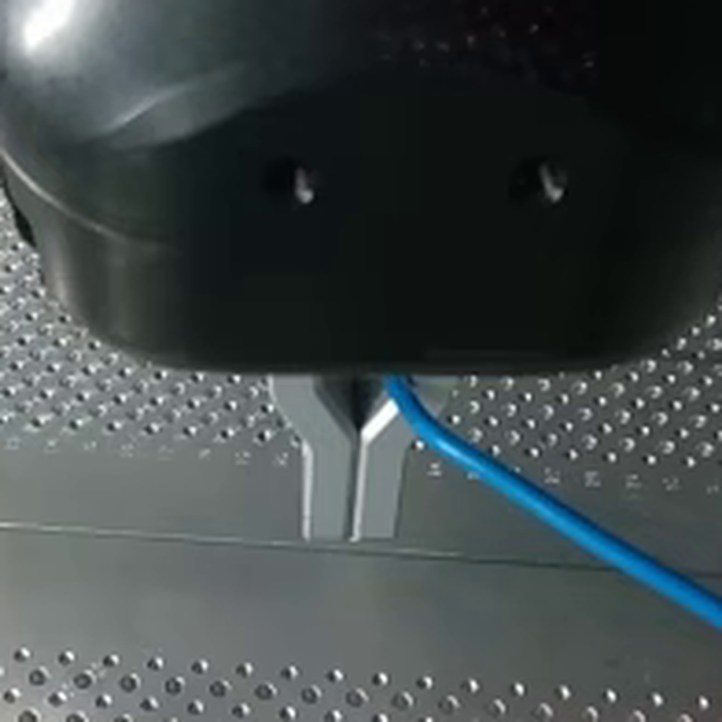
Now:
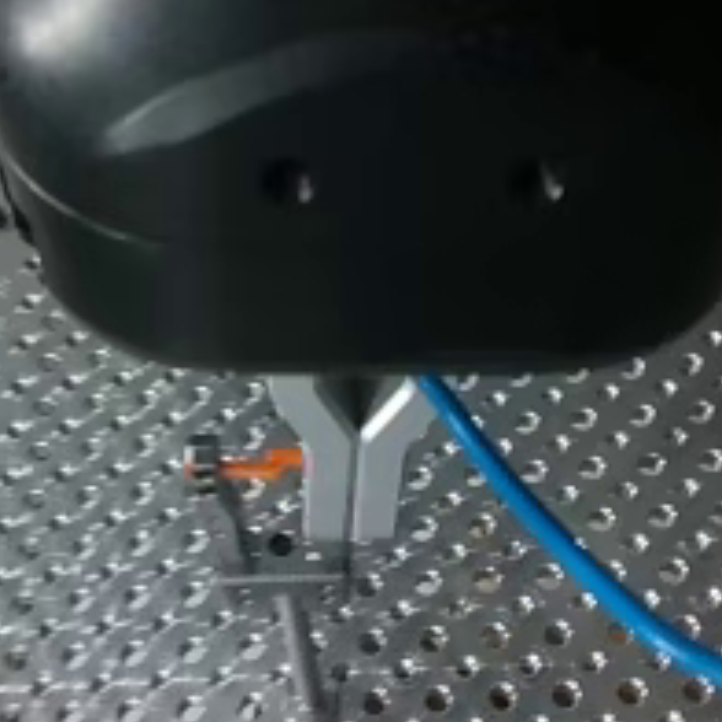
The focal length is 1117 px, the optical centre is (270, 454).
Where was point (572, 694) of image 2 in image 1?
out of view
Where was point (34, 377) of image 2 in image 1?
out of view
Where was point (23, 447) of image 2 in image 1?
out of view
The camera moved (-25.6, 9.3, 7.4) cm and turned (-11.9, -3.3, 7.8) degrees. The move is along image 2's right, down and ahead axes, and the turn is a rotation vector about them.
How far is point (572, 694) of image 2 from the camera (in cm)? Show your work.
Same point in image 1: out of view, so can't triangulate
Depth ≈ 35.7 cm
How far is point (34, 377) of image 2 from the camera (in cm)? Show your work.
Same point in image 1: out of view, so can't triangulate
Depth ≈ 43.3 cm
